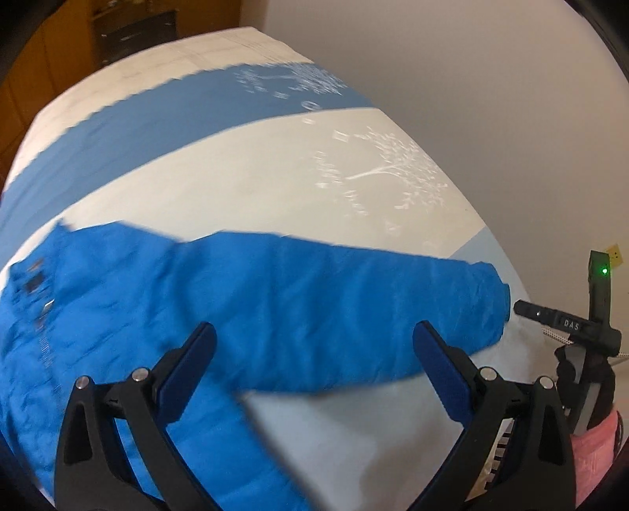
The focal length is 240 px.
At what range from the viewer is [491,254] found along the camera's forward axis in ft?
1.15

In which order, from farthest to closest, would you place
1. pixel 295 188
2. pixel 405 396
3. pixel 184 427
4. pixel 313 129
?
pixel 313 129 → pixel 295 188 → pixel 405 396 → pixel 184 427

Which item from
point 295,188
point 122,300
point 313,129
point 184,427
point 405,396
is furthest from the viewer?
point 313,129

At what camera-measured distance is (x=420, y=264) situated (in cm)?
28.8

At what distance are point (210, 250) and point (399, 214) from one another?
265 mm

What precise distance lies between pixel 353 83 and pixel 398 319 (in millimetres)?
637

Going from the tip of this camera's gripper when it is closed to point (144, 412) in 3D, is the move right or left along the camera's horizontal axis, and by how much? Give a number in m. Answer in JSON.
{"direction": "left", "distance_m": 0.049}

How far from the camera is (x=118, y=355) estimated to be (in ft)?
0.53

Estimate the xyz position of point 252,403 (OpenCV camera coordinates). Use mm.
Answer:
(-62, 144, 203)

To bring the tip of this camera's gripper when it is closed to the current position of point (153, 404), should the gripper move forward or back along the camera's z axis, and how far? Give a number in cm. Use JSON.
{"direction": "back", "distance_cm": 7.5}

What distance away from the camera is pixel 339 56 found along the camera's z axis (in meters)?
0.51

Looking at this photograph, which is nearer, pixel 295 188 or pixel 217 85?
pixel 295 188

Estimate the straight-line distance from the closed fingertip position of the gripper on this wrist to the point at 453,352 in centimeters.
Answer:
7.5

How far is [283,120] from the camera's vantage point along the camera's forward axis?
0.38 meters

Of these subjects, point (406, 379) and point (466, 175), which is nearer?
point (406, 379)

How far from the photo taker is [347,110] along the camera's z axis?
0.44 meters

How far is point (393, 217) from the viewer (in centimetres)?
33.7

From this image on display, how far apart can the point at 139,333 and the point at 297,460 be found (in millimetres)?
202

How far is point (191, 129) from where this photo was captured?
33.2cm

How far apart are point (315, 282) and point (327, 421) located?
0.15m

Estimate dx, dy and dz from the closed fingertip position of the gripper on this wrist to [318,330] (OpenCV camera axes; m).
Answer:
(0.004, 0.032, 0.087)

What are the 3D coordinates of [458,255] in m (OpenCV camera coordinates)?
(0.224, -0.004, 0.329)

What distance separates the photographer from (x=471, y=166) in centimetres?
42.3

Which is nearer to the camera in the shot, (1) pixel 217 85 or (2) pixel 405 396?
(2) pixel 405 396

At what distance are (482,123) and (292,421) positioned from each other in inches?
23.45

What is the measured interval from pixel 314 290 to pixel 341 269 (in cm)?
4.2

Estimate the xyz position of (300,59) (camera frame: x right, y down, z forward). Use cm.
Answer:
(-4.1, -60.7, 55.0)
